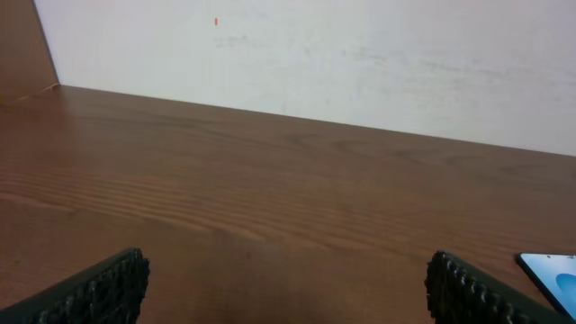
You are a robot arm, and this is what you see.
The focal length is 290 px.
> In this picture, how far from the camera is the blue-screened phone at [549, 268]? Answer in a sentence.
The camera is 31.4 cm from the blue-screened phone at [549, 268].
> Would you say the blue-screened phone at [549, 268] is left or right of the gripper? Tell me briefly.
From what I can see, right.
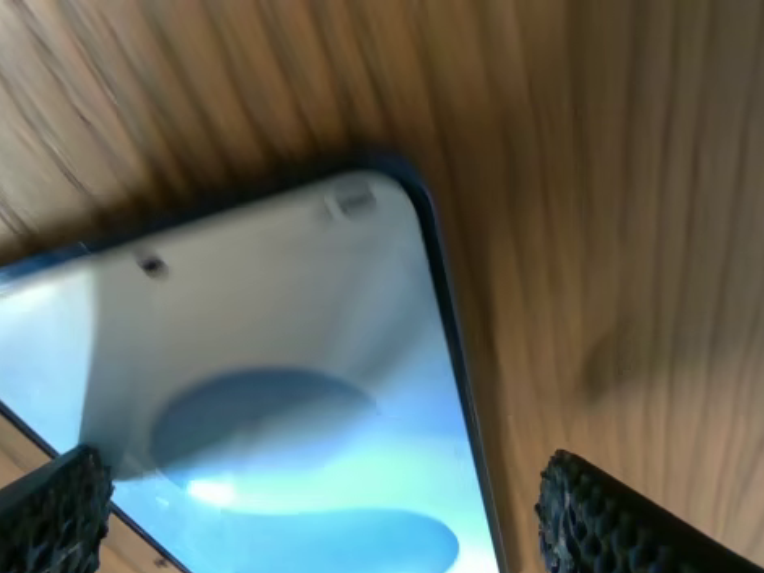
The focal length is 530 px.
> In this picture, how far from the camera is the phone at [229, 346]? Answer in a sentence.
The camera is 8.6 cm from the phone at [229, 346].
> Would you say the phone at [229, 346] is left or right of the gripper? Tell me briefly.
From what I can see, left.
